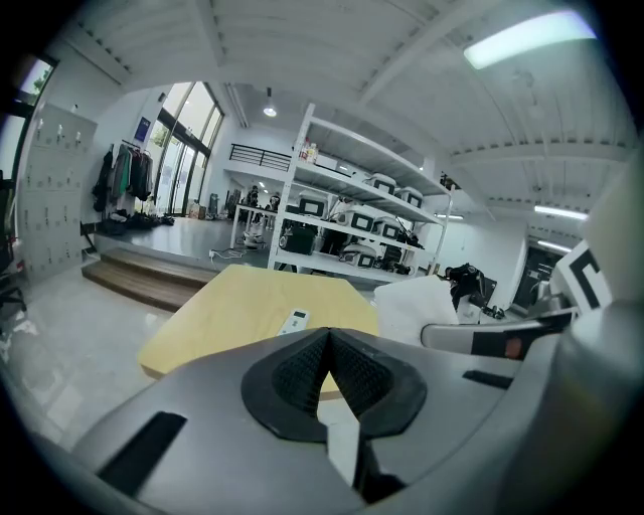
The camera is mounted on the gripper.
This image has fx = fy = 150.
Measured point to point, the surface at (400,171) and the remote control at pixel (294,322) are 1.9 metres apart.
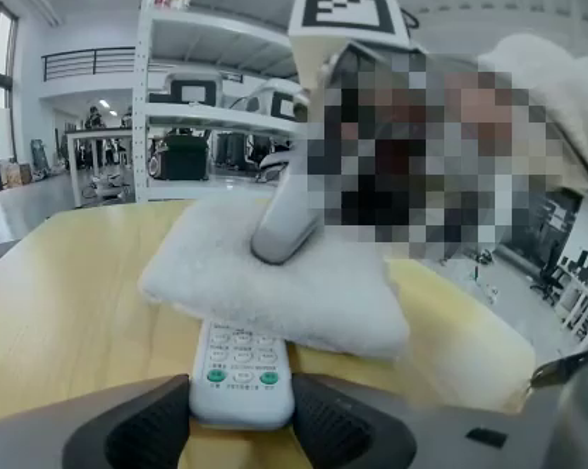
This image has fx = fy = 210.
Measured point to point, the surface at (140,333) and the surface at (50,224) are 0.4 metres apart.
